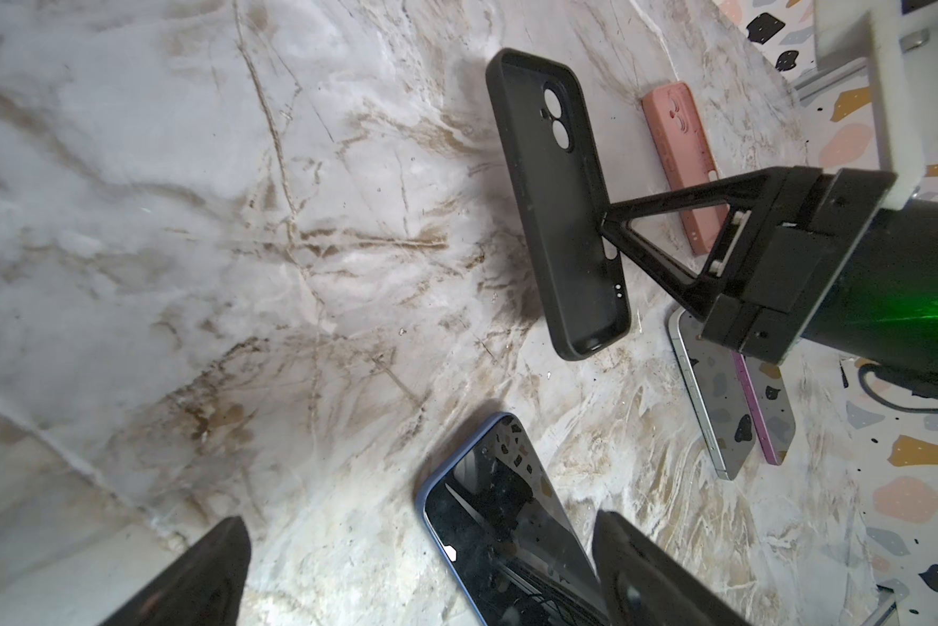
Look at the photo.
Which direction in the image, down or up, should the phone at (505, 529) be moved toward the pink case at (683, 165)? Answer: Up.
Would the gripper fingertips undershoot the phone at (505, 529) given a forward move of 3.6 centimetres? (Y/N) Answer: Y.
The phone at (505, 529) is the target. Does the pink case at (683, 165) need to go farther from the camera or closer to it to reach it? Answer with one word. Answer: Closer.
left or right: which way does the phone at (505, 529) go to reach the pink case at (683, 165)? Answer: Right.
